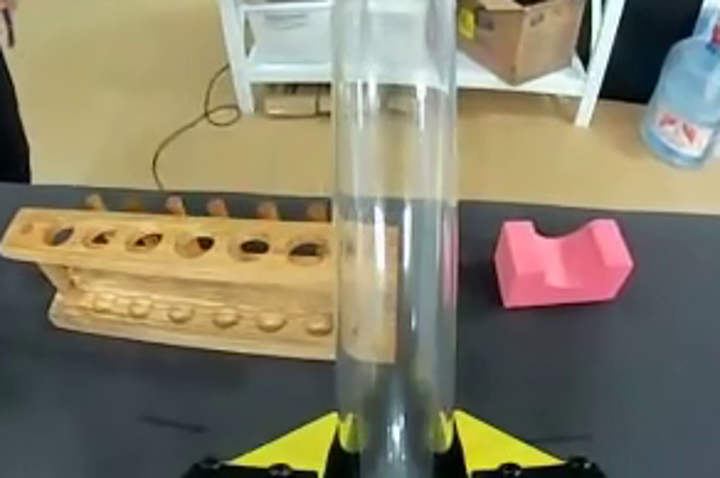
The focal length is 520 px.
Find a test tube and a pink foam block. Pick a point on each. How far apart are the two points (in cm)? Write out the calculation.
Test tube: at (393, 208), depth: about 9.6 cm
Pink foam block: at (580, 269), depth: about 32.5 cm
Gap across the image: about 11.6 cm
Depth gap = 32.5 - 9.6 = 22.9 cm
Straight-line distance = sqrt(gap across the image^2 + depth gap^2) = sqrt(11.6^2 + 22.9^2) = 25.7 cm
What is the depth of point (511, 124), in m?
1.670
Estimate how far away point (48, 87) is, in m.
1.820
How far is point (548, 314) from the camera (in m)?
0.332
